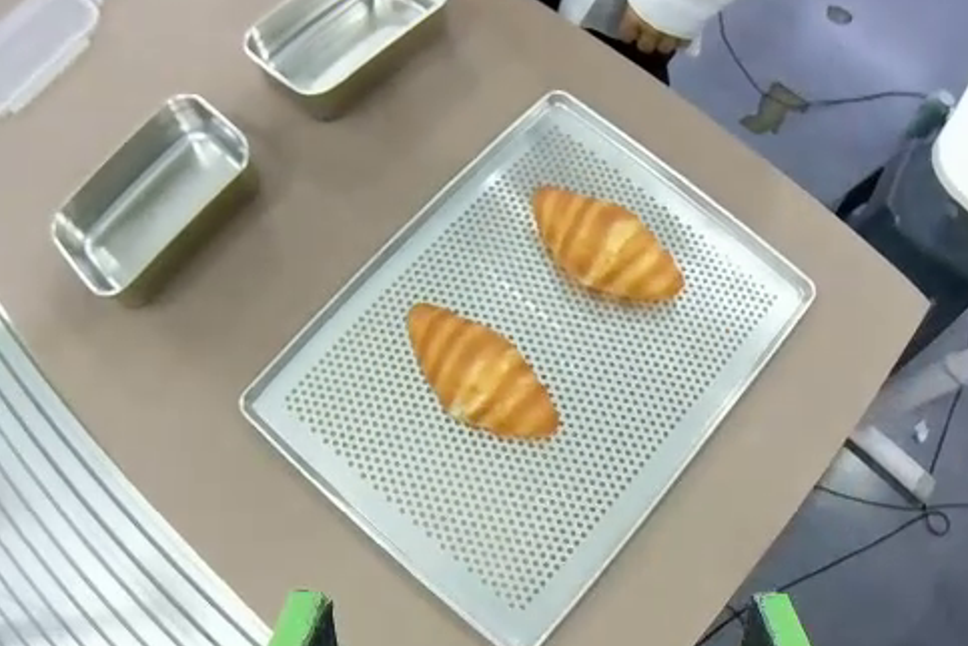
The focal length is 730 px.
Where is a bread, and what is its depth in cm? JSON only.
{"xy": [486, 384], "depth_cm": 53.7}
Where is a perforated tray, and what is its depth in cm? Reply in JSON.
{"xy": [508, 524], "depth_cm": 55.8}
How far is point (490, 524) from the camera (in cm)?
55.7
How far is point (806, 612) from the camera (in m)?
1.417
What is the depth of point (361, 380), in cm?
57.8
